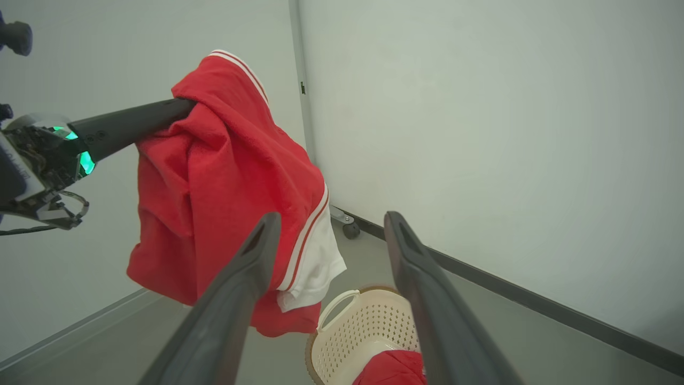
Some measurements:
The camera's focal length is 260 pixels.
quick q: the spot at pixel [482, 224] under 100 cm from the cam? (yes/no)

yes

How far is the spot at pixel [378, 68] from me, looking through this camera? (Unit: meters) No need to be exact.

About 0.68 m.

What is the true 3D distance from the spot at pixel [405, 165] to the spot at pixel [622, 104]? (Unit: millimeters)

Roughly 439 mm.

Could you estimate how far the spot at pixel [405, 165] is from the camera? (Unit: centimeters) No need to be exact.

It's 74 cm away.

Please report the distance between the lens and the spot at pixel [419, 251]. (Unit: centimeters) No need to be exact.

Roughly 9 cm.

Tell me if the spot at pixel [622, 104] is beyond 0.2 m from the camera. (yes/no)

yes

